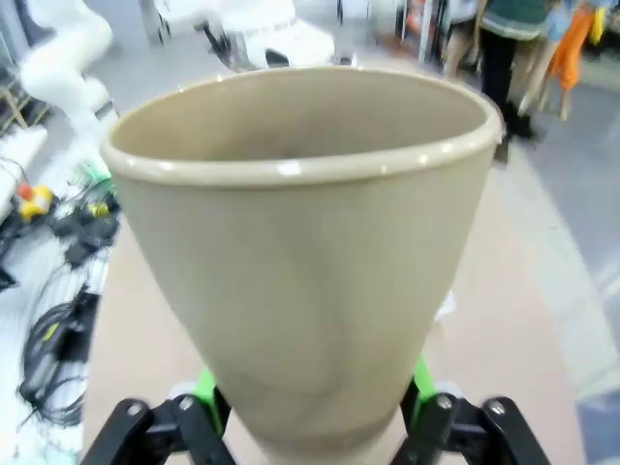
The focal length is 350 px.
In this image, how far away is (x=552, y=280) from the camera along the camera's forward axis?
1347mm

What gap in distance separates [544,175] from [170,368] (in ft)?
7.028

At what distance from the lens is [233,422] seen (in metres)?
0.334

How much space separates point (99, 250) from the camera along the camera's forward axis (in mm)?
643

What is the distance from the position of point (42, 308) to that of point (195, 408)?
0.713m

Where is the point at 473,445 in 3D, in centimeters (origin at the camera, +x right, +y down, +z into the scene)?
(4.7, 5.8, 8.3)

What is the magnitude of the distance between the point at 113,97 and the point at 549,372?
3120 mm

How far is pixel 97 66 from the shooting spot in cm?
295.1

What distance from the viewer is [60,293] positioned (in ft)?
1.929

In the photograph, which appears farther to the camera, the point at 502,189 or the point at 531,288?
the point at 502,189

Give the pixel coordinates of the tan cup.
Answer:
(310, 242)

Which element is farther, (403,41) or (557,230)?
(403,41)

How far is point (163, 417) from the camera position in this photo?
89 mm

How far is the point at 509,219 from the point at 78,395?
755 millimetres

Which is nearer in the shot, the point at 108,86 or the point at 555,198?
the point at 555,198

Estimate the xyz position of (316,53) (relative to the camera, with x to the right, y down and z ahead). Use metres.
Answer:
(0.005, -0.192, 0.318)

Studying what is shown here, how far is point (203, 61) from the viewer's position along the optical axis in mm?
2609

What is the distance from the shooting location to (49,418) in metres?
0.441
